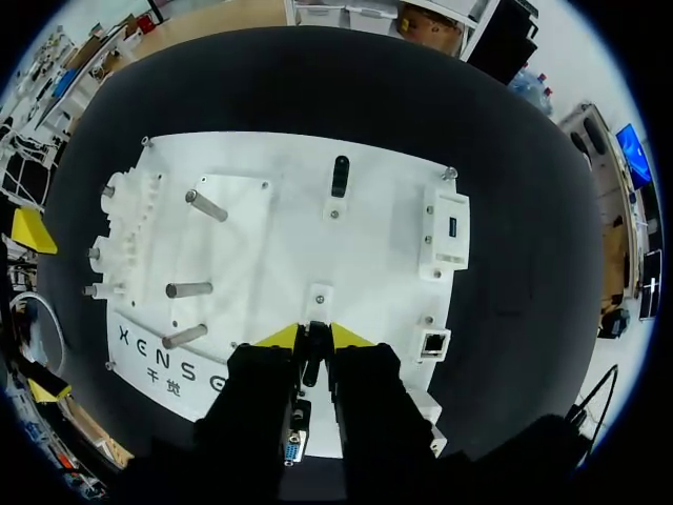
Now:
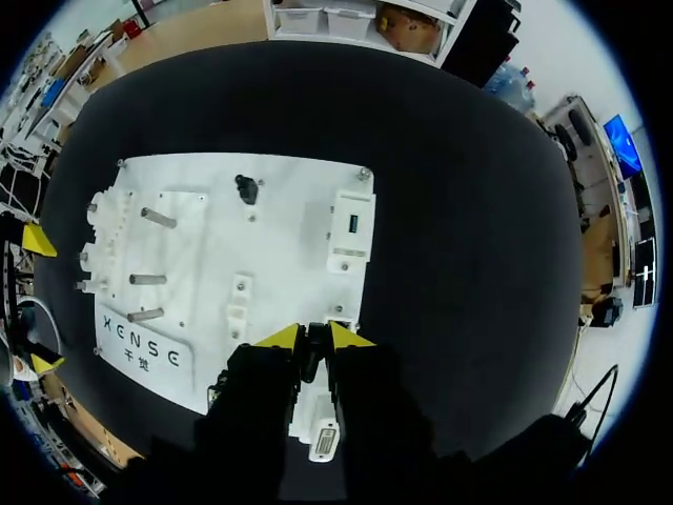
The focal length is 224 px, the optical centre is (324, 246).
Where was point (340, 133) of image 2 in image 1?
[417, 127]
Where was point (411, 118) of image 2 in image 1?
[477, 121]
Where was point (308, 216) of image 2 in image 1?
[398, 215]
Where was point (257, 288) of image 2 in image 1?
[337, 300]
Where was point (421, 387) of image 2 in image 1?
[483, 393]
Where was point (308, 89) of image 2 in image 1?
[375, 78]
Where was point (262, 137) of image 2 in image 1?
[333, 121]
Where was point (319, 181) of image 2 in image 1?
[406, 177]
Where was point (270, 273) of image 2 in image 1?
[357, 280]
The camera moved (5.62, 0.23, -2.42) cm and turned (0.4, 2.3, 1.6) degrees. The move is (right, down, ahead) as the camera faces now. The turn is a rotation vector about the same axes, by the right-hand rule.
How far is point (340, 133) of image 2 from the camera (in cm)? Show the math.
Match in image 1: (417, 127)
Lens distortion: too large to triangulate
Estimated depth ~ 18.9 cm
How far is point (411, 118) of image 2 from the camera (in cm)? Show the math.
Match in image 1: (477, 121)
Lens distortion: too large to triangulate
Estimated depth ~ 19.6 cm
